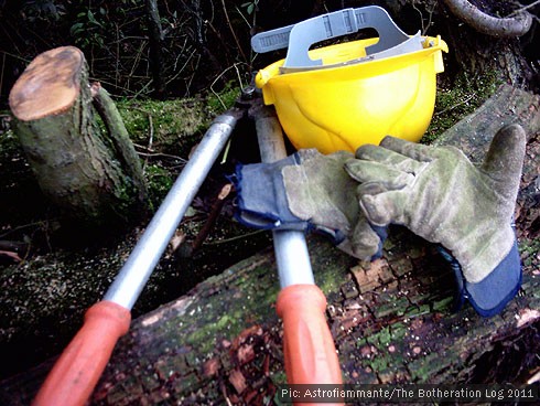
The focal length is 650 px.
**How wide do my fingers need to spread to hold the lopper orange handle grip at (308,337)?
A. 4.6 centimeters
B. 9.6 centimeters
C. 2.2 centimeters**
A

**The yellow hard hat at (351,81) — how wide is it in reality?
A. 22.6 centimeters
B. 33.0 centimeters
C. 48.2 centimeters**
A

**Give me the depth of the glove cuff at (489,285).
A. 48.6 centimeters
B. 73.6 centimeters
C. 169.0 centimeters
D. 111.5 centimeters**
B

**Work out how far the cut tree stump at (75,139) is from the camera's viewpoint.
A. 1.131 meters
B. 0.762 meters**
B

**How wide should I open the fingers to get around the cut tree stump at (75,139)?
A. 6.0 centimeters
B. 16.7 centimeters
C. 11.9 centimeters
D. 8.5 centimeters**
C

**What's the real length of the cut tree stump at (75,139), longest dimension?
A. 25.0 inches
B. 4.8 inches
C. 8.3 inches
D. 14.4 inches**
C

